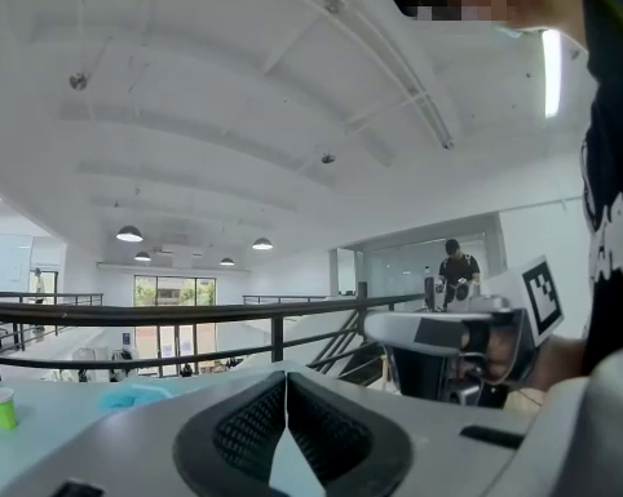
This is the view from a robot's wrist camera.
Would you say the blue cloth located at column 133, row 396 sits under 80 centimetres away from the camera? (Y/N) Y
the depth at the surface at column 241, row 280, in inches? 244.9
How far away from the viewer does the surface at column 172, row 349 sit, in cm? 624.2
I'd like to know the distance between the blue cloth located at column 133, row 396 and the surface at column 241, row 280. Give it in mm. 6210
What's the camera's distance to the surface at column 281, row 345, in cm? 101.0
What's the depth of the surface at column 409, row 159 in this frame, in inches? 146.7
